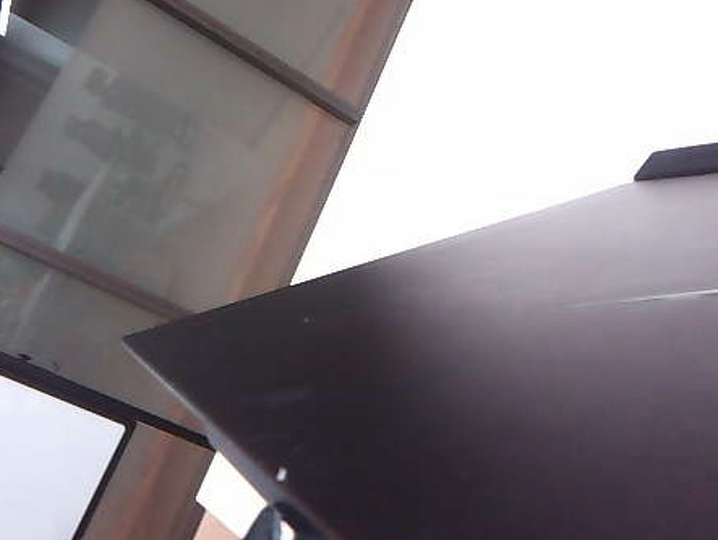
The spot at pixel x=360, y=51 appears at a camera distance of 279.7 centimetres.
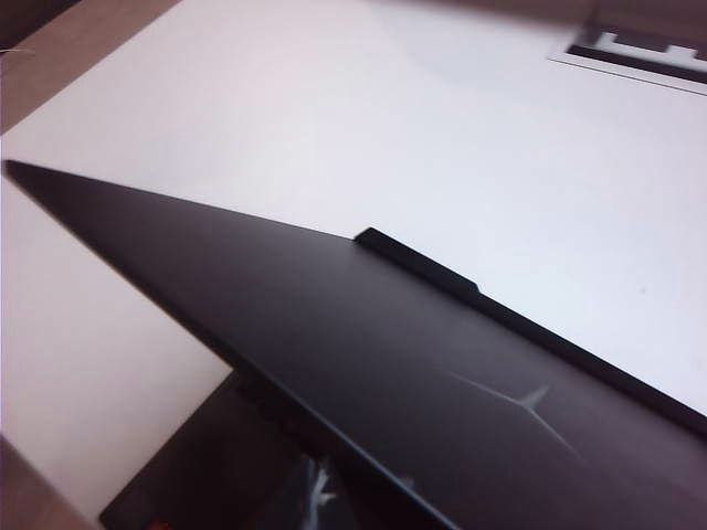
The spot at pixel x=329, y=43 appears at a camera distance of 59.5 centimetres.
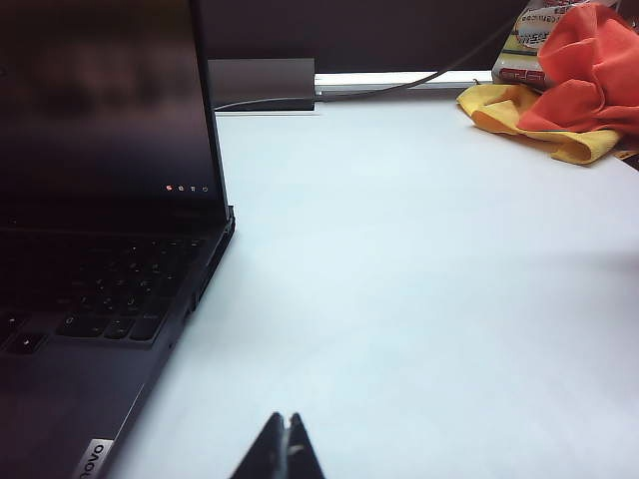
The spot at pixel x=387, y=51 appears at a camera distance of 75.0 centimetres.
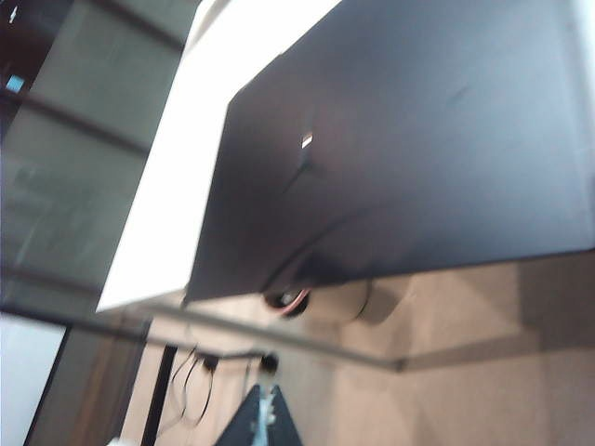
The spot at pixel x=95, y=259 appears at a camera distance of 250.2 centimetres.
